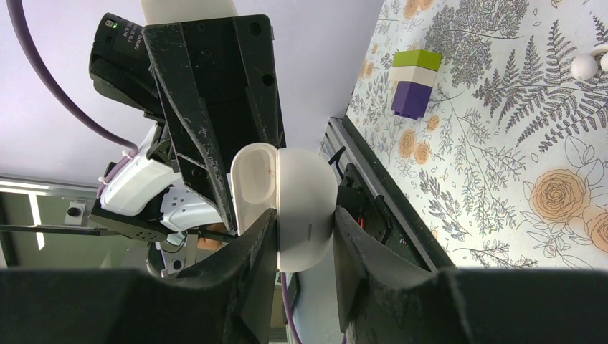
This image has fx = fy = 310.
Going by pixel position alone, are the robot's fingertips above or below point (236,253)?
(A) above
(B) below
A
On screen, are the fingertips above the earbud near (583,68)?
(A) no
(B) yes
A
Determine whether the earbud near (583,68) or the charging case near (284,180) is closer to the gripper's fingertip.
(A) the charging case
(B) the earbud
A
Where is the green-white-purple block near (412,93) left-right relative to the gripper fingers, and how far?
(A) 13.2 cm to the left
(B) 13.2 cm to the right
B
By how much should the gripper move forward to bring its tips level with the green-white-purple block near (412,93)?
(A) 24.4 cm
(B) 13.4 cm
A
